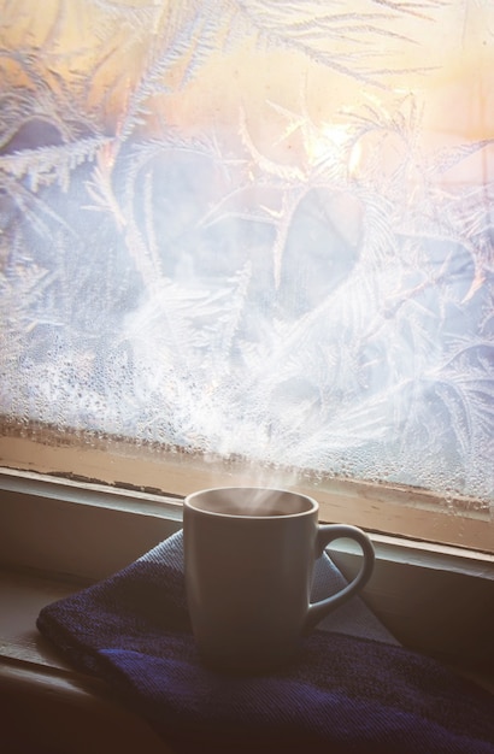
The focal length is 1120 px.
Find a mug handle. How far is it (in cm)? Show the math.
Pixel: (354, 584)
Edge pixels: (310, 630), (354, 526)
Apparent size = sqrt((354 - 310)^2 + (630 - 526)^2) = 113 px
Physical size ≈ 7.1 cm
Distance = focal length * physical size / apparent size = 1120 * 7.1 / 113 = 70.4 cm
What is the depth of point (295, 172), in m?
0.788
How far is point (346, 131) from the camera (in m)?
0.776
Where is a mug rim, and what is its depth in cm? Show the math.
Pixel: (251, 516)
Edge pixels: (183, 500), (318, 505)
Apparent size = sqrt((318 - 183)^2 + (505 - 500)^2) = 135 px
Physical size ≈ 8.4 cm
Distance = focal length * physical size / apparent size = 1120 * 8.4 / 135 = 69.7 cm
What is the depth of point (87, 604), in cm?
73.6
